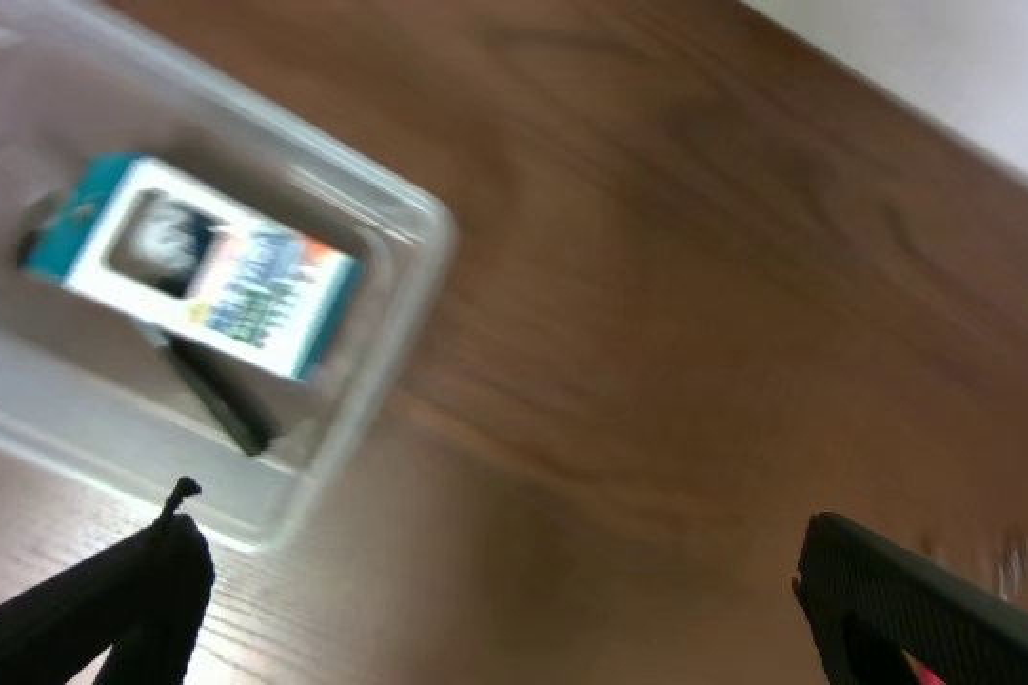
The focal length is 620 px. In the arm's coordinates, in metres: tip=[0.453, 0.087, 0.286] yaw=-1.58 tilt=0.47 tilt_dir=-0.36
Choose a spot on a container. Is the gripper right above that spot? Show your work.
Container: pixel (40, 86)
Where the gripper would land: (419, 400)
Gap right in the image ≈ -0.216 m
Gap up in the image ≈ 0.179 m
Image right, in the arm's axes = (cos(yaw), sin(yaw)) = (cos(-1.58), sin(-1.58)) = (-0.009, -1.000)
Image up, in the arm's axes = (-sin(yaw), cos(yaw)) = (1.000, -0.009)
Move = gap right × image right + gap up × image up = -0.216 × (-0.009, -1.000) + 0.179 × (1.000, -0.009) = (0.181, 0.214) m
New position = tip + move = (0.453, 0.087) + (0.181, 0.214) = (0.634, 0.301) m
Distance to move = √(0.181² + 0.214²) = 0.280 m
Lined up (within 0.02 m)? 0.280 ≥ 0.02, so no
